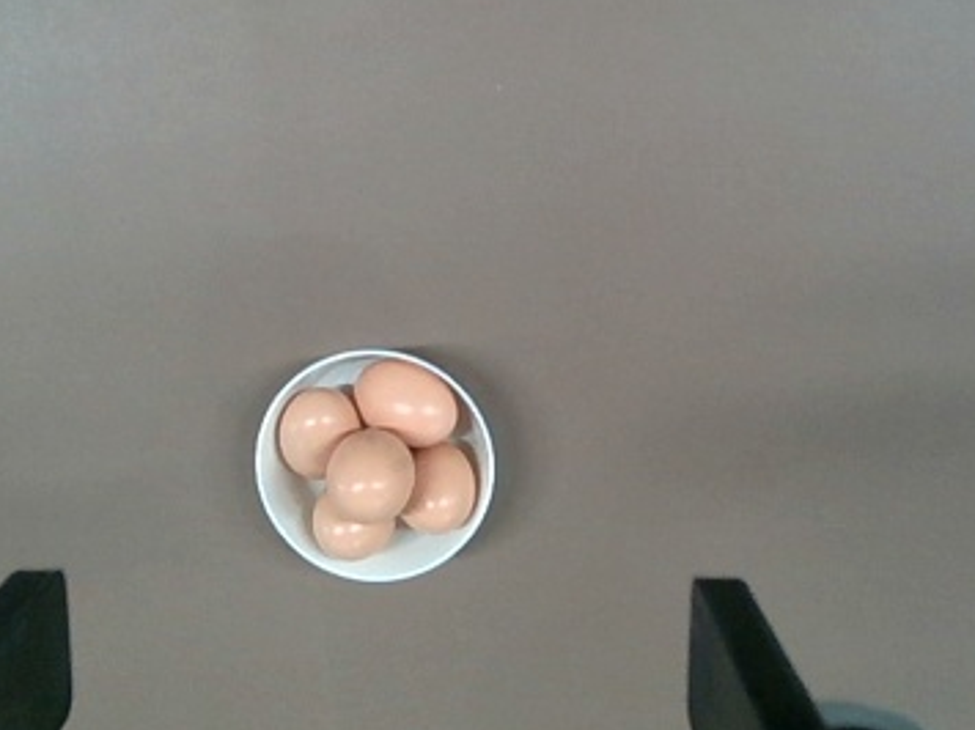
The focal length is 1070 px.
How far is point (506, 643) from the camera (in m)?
0.583
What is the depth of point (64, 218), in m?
0.571
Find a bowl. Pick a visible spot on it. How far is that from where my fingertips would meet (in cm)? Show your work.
Where the fingertips would meet: at (387, 599), depth ≈ 16.4 cm
Bowl: at (377, 561), depth ≈ 53.9 cm
Ahead = object depth - fingertip depth = 53.9 - 16.4 = 37.5 cm
Right of the fingertips ≈ -3.0 cm
Down from the fingertips ≈ 11.7 cm
Straight-line distance = √(ahead² + right² + down²) = √(37.5² + (-3.0)² + 11.7²) = 39.4 cm
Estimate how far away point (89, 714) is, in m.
0.597
